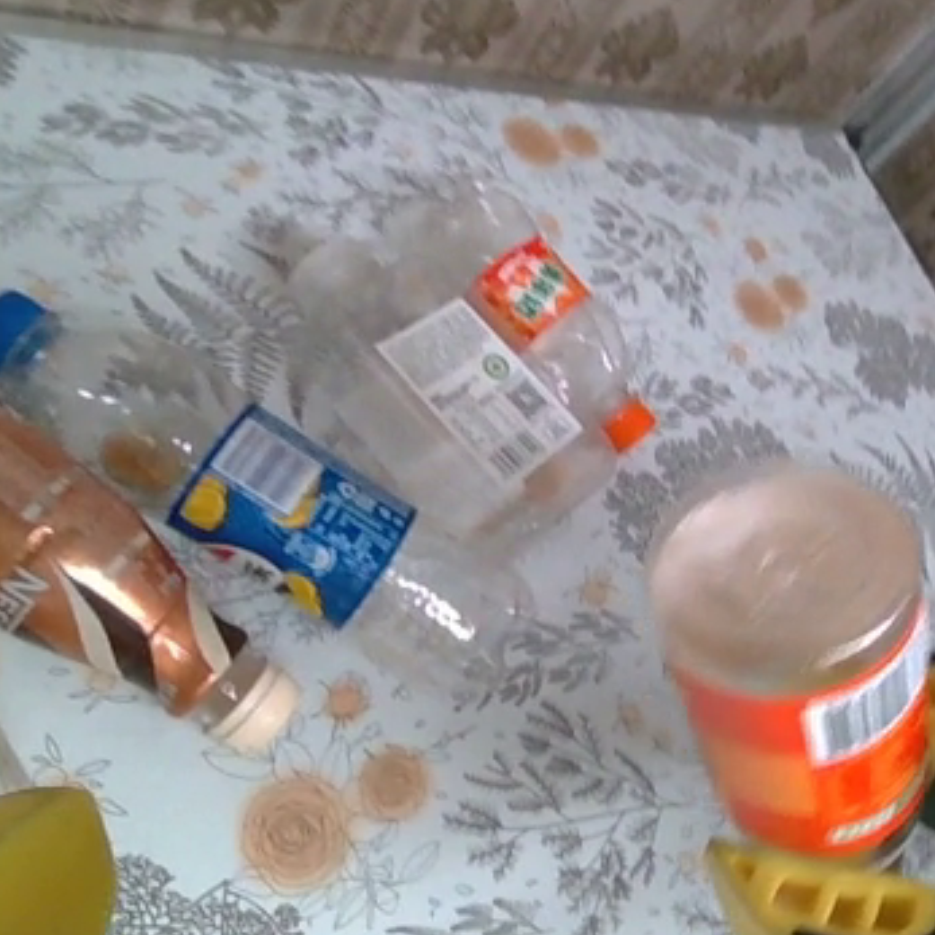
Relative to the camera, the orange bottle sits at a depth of 0.205 m.
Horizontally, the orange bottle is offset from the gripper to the right.
